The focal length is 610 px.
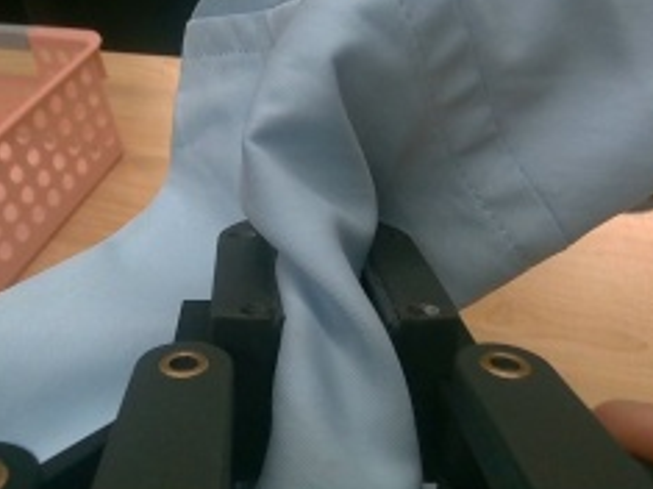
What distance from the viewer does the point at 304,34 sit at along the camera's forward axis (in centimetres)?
8.9

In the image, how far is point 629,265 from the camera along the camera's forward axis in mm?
299

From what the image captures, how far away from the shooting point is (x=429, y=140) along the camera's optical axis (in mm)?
99

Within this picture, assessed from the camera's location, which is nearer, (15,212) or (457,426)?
(457,426)

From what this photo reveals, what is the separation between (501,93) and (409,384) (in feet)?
0.161

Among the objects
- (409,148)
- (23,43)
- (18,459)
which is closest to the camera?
(18,459)

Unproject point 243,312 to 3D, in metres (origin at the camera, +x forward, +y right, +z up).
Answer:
(0.077, -0.011, -0.009)

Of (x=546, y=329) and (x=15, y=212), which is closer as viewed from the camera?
(x=546, y=329)

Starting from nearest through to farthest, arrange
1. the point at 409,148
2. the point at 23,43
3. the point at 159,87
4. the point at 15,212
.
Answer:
1. the point at 409,148
2. the point at 15,212
3. the point at 23,43
4. the point at 159,87

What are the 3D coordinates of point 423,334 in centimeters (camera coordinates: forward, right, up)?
(7.7, 1.2, -1.1)

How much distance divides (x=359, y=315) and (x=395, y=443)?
1.5cm

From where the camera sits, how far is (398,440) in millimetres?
71

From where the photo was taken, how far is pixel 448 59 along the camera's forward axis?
0.308 ft

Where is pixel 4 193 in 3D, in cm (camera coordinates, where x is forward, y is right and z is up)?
(30.6, -17.3, 2.8)

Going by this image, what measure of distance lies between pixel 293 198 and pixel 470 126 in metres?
0.033

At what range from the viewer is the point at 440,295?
0.268 feet

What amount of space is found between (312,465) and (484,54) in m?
0.065

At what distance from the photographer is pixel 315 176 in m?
0.088

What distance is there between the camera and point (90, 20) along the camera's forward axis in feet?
4.539

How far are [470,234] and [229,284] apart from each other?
0.045 m

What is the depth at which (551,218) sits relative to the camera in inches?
3.97

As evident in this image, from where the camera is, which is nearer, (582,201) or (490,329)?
(582,201)

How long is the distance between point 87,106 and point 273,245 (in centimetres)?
31.1
